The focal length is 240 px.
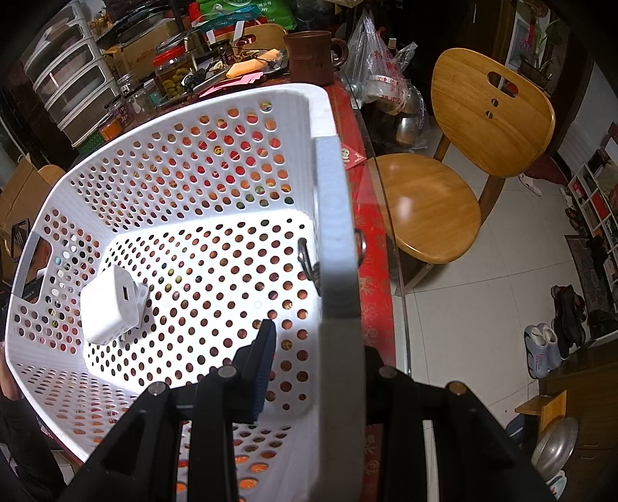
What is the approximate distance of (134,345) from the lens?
17.3 cm

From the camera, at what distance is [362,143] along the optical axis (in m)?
0.277

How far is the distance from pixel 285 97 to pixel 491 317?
1.174 meters

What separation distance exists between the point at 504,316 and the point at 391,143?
0.946 m

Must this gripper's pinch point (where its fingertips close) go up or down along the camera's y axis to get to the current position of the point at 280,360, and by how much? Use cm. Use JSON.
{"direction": "down", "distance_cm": 3.2}

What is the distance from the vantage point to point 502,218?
1.025 meters

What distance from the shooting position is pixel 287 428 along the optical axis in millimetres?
131

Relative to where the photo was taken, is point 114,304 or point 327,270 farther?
point 114,304

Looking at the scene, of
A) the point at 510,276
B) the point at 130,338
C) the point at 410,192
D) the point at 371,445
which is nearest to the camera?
the point at 371,445

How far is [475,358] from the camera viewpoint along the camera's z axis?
0.777m

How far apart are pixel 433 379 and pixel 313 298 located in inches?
35.27

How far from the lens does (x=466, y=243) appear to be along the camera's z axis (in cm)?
58.8

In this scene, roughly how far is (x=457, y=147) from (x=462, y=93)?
0.631 feet

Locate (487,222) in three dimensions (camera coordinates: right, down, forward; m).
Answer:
(1.009, -0.240, 1.023)

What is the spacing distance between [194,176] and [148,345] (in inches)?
6.18

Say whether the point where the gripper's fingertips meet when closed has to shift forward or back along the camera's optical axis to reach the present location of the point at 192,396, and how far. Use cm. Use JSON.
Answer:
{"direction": "back", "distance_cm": 6.0}

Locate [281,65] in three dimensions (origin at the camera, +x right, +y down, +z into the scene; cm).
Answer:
(-5.6, -45.1, 39.2)

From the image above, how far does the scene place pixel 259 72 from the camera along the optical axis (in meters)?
0.380

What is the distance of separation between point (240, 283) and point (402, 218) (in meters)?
0.582

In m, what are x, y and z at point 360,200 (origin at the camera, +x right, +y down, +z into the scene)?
(0.056, -0.067, 0.233)

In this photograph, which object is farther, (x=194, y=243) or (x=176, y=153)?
(x=194, y=243)

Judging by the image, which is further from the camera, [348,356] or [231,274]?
[231,274]

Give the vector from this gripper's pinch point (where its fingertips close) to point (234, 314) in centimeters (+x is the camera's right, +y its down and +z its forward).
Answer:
(-5.8, 0.2, 5.0)

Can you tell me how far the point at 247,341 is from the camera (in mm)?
170

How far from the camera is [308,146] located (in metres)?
0.143

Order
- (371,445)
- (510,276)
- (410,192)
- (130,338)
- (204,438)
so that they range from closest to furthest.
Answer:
(204,438), (371,445), (130,338), (410,192), (510,276)

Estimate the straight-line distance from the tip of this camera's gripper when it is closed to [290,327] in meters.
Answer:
0.046
